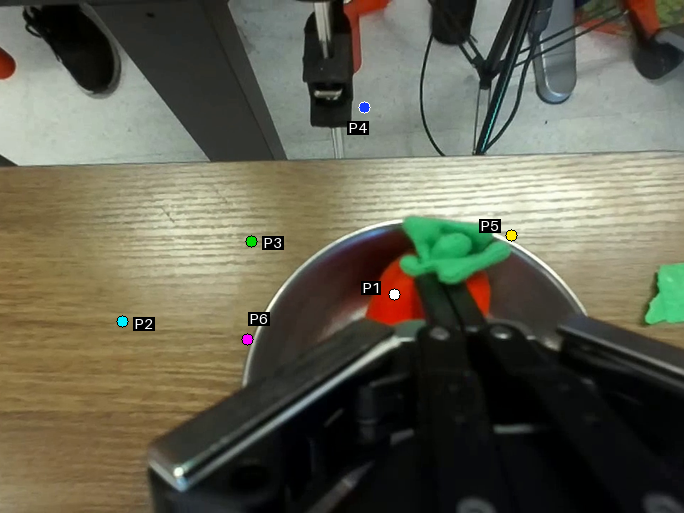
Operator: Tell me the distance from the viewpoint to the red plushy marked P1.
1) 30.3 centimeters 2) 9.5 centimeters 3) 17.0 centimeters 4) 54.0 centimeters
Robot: 3
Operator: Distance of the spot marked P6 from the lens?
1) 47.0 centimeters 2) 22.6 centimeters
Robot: 2
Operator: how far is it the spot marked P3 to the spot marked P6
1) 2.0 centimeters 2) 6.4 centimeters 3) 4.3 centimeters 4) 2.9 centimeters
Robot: 3
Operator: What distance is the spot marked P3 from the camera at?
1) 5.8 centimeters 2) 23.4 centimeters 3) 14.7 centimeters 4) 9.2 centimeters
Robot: 2
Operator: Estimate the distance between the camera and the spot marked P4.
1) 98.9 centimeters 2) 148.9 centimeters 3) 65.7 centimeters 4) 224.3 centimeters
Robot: 1
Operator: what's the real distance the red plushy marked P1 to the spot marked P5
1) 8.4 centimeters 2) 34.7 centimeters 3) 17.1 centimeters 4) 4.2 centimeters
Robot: 1
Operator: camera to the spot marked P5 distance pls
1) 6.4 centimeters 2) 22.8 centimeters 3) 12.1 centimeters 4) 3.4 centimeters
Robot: 2
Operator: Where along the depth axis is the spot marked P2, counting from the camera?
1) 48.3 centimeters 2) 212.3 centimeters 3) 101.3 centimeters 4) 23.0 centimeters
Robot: 4
